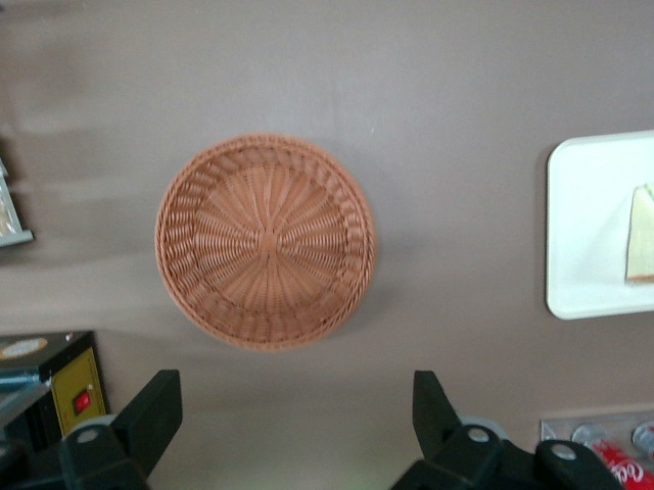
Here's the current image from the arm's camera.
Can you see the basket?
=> Yes
